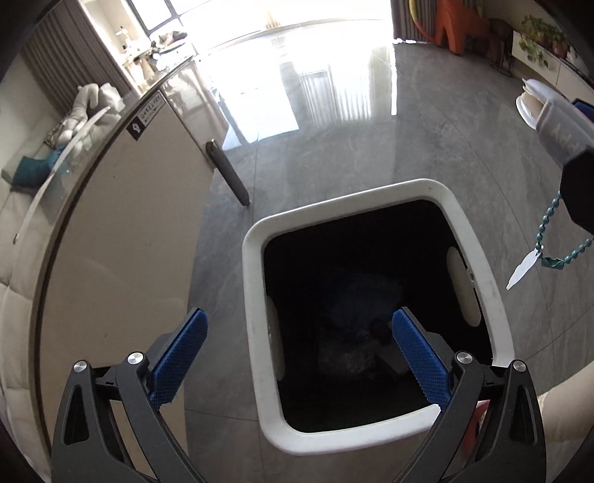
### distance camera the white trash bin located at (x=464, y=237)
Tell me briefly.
Along the camera's viewing axis, the white trash bin located at (x=464, y=237) is 0.153 m out.

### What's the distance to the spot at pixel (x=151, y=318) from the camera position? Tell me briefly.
The camera sees the spot at pixel (x=151, y=318) at a depth of 0.227 m.

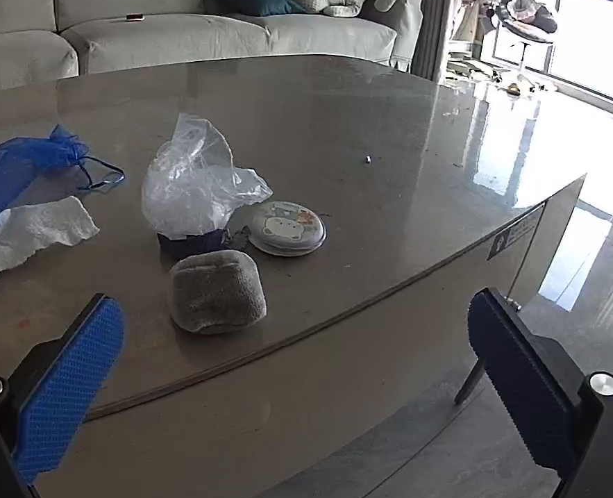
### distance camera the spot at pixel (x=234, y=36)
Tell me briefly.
Along the camera's viewing axis, the spot at pixel (x=234, y=36) is 1.373 m out.

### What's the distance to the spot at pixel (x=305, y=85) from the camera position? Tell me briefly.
The camera sees the spot at pixel (x=305, y=85) at a depth of 0.675 m.

